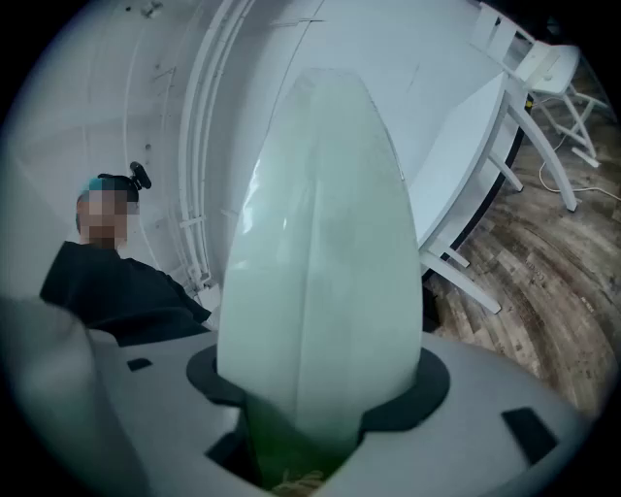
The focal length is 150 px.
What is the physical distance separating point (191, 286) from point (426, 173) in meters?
3.587

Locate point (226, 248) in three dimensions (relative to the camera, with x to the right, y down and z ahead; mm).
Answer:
(-1416, 31, 2258)

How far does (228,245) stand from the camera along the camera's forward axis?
2.185 m

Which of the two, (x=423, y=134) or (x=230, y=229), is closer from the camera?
(x=423, y=134)

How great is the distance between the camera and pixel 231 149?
1.408 metres

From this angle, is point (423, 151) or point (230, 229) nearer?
point (423, 151)

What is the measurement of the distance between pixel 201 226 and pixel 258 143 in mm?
1300

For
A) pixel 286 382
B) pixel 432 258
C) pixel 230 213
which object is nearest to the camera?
pixel 286 382

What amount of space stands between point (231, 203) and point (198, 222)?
1.651ft

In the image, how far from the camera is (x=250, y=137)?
4.150 feet

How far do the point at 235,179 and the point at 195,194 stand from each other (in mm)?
507

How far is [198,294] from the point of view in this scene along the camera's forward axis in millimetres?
2248

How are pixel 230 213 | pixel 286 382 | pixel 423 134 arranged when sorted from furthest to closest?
pixel 230 213
pixel 423 134
pixel 286 382

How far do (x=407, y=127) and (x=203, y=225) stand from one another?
7.986 feet

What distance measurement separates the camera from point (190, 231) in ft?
5.082

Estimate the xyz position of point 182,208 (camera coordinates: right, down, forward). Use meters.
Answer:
(-1.455, -0.442, 1.321)

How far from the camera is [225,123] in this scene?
1264mm

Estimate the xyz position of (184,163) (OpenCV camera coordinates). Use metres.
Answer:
(-1.272, -0.844, 1.082)

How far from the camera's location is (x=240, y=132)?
1272 millimetres

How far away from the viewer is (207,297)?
2481mm

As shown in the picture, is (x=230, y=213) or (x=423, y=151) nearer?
(x=423, y=151)

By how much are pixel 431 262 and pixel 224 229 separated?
7.919 feet

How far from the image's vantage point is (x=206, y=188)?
180.9 cm
